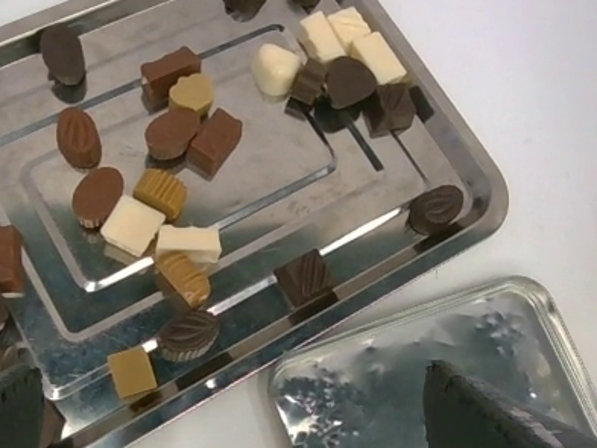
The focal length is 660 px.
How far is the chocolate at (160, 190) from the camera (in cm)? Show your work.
Real size ≈ 2.9 cm
Edge pixels: (142, 176), (183, 207)
Apparent size = √((183 − 142)² + (207 − 176)²) = 51 px
Distance = focal length × real size ÷ apparent size = 660 × 2.9 ÷ 51 = 37.5 cm
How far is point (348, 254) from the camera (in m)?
0.394
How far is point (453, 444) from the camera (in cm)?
12.6
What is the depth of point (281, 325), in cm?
37.6
